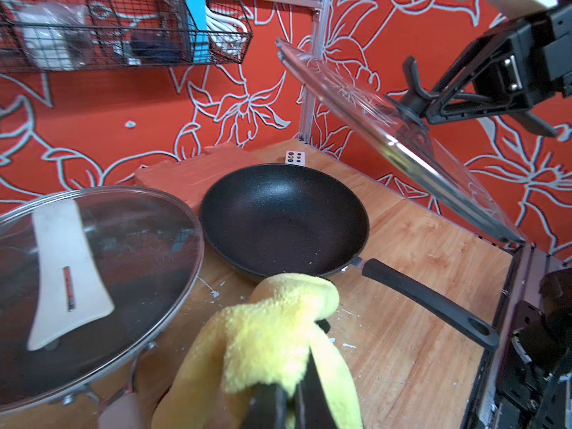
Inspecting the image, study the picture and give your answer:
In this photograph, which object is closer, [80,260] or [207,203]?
[80,260]

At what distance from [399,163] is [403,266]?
389 millimetres

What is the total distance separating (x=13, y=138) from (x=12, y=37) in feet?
0.751

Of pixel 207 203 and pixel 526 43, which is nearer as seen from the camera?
pixel 526 43

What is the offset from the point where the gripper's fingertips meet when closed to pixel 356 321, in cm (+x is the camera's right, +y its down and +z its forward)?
(11.3, 11.3, 29.3)

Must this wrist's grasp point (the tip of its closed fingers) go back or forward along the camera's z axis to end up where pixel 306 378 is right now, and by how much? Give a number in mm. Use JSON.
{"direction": "back", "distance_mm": 21}

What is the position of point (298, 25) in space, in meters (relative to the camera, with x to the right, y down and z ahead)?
(0.037, -0.533, 0.709)

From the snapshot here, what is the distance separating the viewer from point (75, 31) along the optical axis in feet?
1.028

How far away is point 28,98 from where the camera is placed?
41.6cm

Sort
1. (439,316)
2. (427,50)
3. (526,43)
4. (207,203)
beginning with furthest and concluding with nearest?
(427,50)
(207,203)
(439,316)
(526,43)

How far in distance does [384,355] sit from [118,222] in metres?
0.467

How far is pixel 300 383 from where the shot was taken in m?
0.072

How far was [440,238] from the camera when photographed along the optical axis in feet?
1.836

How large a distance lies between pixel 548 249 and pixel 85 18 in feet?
3.336

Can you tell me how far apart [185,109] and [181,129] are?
47 millimetres

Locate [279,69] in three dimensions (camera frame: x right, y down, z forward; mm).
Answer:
(-22, -428, 743)

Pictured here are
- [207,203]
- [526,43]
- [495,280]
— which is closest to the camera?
[526,43]

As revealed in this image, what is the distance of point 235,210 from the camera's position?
1.665 ft

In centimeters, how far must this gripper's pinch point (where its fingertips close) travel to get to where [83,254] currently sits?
26.9

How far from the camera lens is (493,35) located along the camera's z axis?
0.223m

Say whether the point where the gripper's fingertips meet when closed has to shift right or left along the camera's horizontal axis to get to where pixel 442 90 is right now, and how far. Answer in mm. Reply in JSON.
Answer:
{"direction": "right", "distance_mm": 163}

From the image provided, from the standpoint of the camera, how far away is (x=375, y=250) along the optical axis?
0.510 m

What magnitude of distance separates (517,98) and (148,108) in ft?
2.103

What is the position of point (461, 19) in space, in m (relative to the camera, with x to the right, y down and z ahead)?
(0.387, -0.403, 0.512)

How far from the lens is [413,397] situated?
319 mm

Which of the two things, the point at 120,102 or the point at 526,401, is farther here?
the point at 120,102

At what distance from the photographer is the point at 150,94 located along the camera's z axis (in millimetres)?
539
